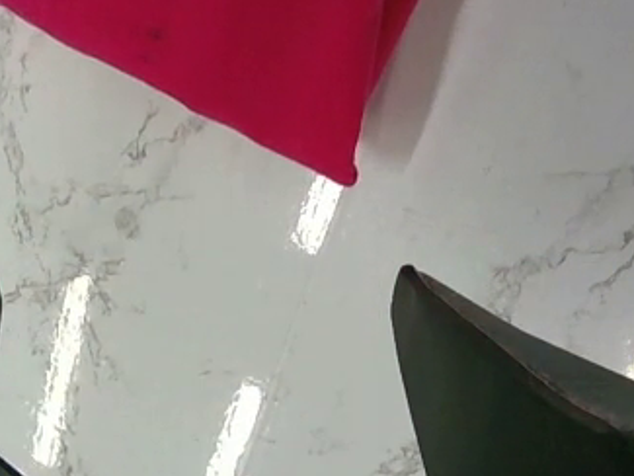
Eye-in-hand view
Input: Tell me the distance from the viewpoint to point (246,293). [cm]
Output: ~28.6 centimeters.
Input: What's the camera's distance to point (145,157)? [cm]
Output: ~28.8 centimeters.
Input: please estimate depth for point (260,359)
[cm]
Output: ~29.3 centimeters.
Input: depth of point (422,131)
[cm]
Output: ~24.0 centimeters.
Input: Is point (317,465) nearer than 20 centimeters to the camera or not? (Y/N)
Output: N.
Input: How much farther into the scene does point (127,260) lie than point (149,65)? [cm]
Output: ~7.7 centimeters.
